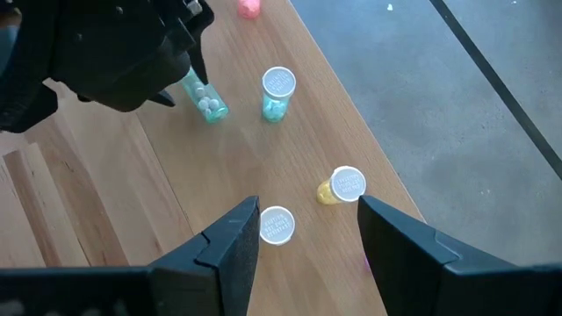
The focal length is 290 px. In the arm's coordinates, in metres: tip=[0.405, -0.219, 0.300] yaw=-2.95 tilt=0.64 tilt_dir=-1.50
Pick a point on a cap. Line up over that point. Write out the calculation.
Cap: pixel (276, 218)
Spot straight below the gripper: (290, 221)
Offset right in the image ≈ -0.010 m
Offset up in the image ≈ 0.002 m
Image right, in the arm's axes = (cos(yaw), sin(yaw)) = (cos(-2.95), sin(-2.95)) = (-0.982, -0.190)
Image up, in the arm's axes = (-sin(yaw), cos(yaw)) = (0.190, -0.982)
Move = offset right * image right + offset up * image up = -0.010 * (-0.982, -0.190) + 0.002 * (0.190, -0.982) = (0.010, 0.000) m
Goal = tip + move = (0.405, -0.219) + (0.010, 0.000) = (0.415, -0.219) m
Distance to move = sqrt(0.010^2 + 0.000^2) = 0.010 m
Lined up before moving (within 0.02 m)? 0.010 < 0.02, so yes
